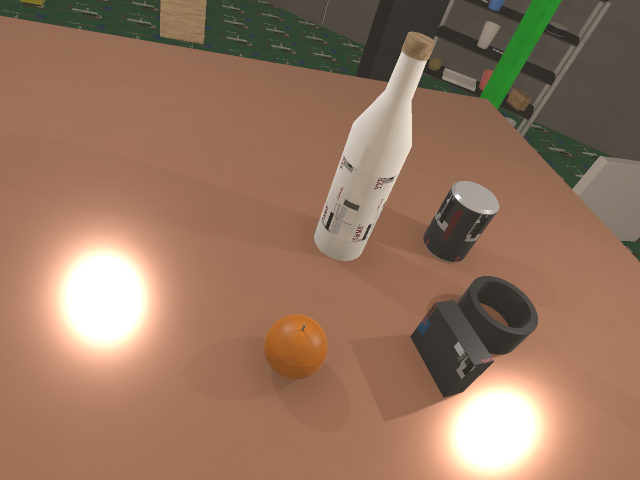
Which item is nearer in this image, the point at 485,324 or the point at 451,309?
the point at 451,309

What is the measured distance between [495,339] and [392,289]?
0.476ft

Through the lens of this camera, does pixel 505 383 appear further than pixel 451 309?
Yes

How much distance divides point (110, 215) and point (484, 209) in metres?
0.51

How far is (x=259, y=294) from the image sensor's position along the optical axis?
0.54m

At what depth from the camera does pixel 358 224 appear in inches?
22.34

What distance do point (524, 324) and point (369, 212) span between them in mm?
256

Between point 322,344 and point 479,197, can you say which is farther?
point 479,197

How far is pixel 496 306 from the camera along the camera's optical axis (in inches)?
24.43

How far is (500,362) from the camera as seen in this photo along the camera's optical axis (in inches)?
21.94

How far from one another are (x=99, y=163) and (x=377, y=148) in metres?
0.41

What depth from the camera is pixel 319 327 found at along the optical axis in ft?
1.49

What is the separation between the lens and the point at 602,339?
0.64 m

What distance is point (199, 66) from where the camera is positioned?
3.044 ft

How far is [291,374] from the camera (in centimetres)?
43.3

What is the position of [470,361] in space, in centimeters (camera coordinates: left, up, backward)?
(-15.9, -12.8, -45.3)

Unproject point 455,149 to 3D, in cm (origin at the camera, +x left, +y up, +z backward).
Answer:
(-30.4, 20.3, -96.2)
